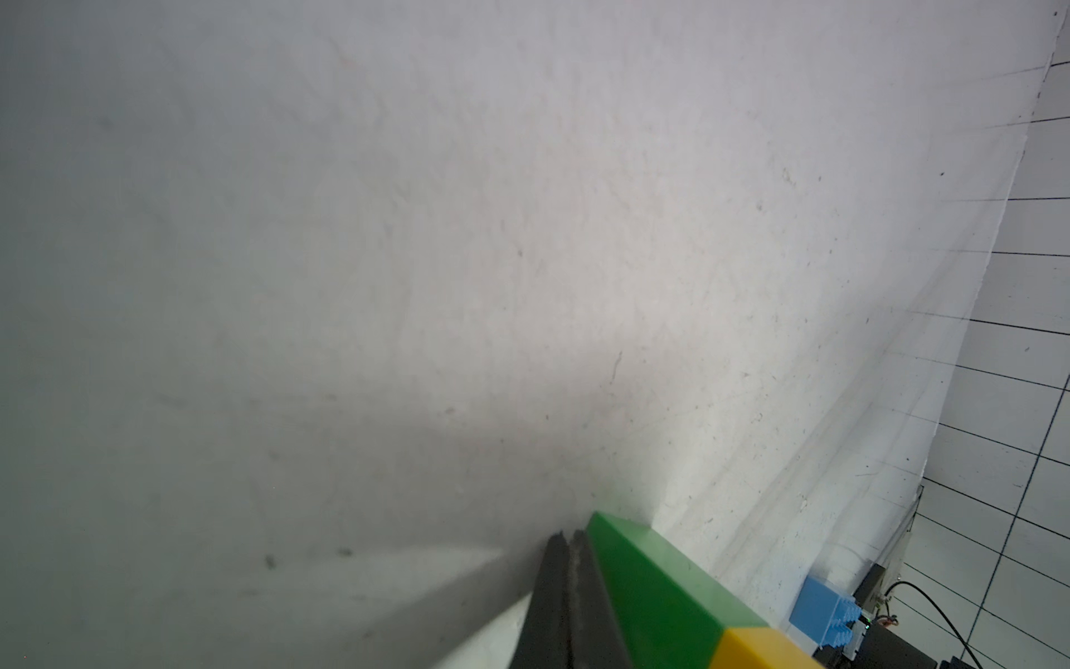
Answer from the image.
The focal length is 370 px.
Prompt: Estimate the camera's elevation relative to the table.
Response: about 6.1 centimeters

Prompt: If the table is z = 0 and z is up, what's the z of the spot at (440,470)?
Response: about 0.0 centimeters

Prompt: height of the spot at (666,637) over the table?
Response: about 2.6 centimeters

